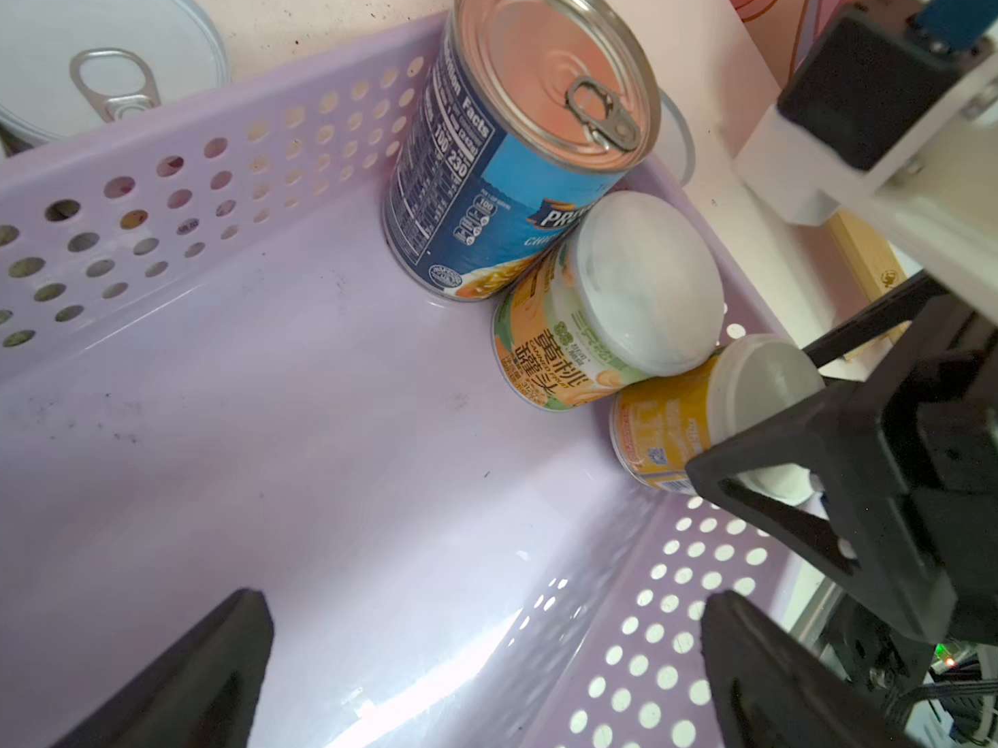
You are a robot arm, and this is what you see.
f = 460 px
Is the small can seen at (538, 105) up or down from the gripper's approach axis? Move the gripper up.
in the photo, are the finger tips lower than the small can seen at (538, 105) Yes.
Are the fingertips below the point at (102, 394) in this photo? Yes.
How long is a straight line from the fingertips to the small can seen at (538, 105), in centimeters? The gap is 14.3 centimeters.
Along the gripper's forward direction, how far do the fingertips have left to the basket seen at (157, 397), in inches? About 3.5 inches.
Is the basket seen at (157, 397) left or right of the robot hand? From what I can see, left.
